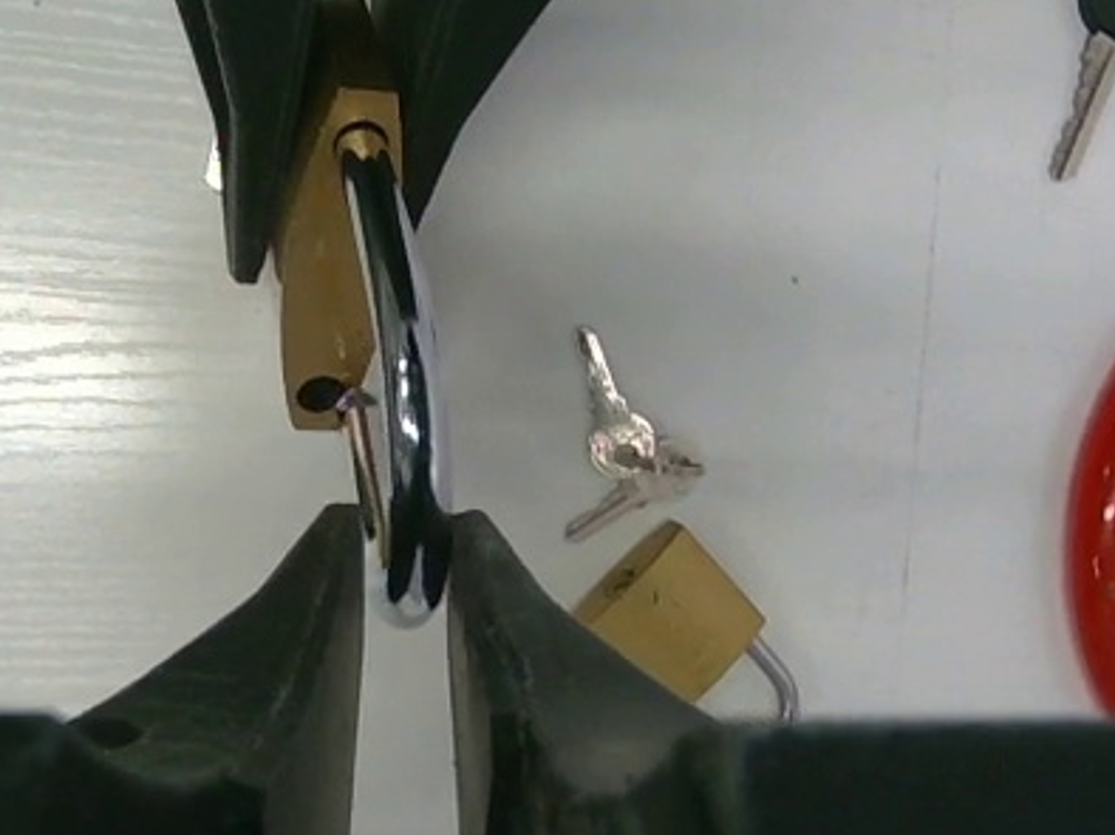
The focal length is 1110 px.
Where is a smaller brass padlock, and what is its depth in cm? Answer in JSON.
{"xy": [666, 607], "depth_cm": 23.9}
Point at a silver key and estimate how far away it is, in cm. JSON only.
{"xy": [1107, 60], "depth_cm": 26.1}
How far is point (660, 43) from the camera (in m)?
0.245
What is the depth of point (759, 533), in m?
0.255
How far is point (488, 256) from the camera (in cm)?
24.1
